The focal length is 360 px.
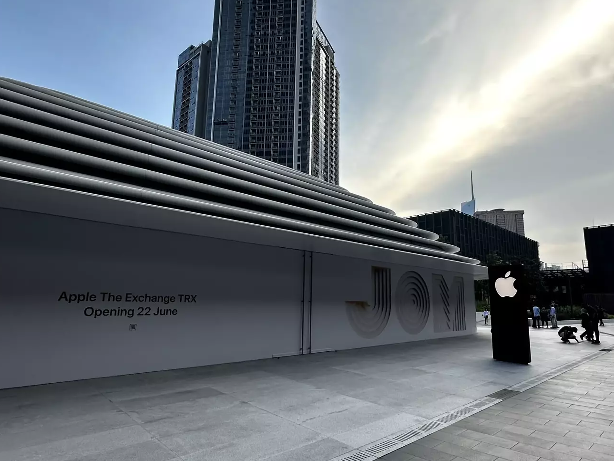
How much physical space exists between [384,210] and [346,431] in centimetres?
1507

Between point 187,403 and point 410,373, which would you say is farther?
point 410,373

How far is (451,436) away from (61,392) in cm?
765

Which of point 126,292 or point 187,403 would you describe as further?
point 126,292

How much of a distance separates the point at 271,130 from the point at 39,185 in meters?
75.7

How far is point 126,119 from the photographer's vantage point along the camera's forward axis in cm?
1276

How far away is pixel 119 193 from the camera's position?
7.84 meters

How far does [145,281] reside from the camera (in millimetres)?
9923

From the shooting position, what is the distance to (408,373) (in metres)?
9.70

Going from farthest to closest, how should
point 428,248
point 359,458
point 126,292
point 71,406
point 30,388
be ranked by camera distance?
point 428,248 > point 126,292 > point 30,388 > point 71,406 > point 359,458

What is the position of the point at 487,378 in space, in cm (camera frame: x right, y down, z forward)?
(468, 381, 905)

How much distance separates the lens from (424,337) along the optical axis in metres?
17.5

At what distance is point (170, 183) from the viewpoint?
31.0 ft

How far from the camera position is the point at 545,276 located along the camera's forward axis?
49.9 metres

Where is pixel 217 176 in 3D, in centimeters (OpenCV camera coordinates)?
(-268, -164, 1131)

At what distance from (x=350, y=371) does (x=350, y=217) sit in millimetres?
6989

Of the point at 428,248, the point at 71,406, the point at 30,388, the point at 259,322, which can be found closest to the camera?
the point at 71,406

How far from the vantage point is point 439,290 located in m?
18.8

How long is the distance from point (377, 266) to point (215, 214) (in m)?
8.62

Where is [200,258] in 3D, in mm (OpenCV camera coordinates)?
(-3084, 838, 10900)

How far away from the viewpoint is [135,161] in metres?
9.67

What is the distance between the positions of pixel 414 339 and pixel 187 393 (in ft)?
40.0

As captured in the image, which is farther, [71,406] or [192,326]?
[192,326]
